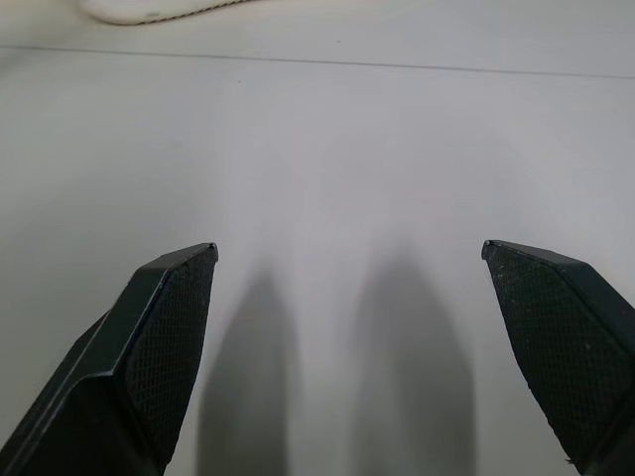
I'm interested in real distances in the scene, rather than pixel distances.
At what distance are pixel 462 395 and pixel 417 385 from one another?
1.2cm

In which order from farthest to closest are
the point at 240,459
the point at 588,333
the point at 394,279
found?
the point at 394,279 > the point at 240,459 > the point at 588,333

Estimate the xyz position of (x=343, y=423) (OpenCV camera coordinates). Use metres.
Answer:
(0.008, 0.048, 0.100)

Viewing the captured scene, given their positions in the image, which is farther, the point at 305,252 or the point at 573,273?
the point at 305,252

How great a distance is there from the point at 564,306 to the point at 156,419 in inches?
2.85

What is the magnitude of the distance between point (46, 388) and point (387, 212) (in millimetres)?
119

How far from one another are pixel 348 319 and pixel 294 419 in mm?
33

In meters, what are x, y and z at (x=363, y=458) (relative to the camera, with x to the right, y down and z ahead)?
(0.013, 0.054, 0.096)

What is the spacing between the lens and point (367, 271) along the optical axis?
0.132 metres

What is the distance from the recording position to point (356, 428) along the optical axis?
10.0 centimetres

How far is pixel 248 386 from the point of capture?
10.5cm

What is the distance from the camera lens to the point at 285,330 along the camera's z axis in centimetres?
11.6

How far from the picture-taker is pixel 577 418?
6.6 cm

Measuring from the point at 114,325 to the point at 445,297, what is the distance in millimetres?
96

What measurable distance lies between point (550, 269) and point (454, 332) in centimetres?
4.7

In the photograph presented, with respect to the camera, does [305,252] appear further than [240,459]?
Yes

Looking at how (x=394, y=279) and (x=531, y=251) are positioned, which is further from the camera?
(x=394, y=279)

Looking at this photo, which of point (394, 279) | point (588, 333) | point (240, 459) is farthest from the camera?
point (394, 279)

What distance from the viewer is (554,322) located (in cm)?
7.1

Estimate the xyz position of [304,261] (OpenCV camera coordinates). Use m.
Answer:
(-0.003, 0.008, 0.134)

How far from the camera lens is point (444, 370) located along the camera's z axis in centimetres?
10.7

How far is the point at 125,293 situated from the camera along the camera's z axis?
0.223 ft

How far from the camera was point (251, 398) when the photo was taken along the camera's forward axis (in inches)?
4.08
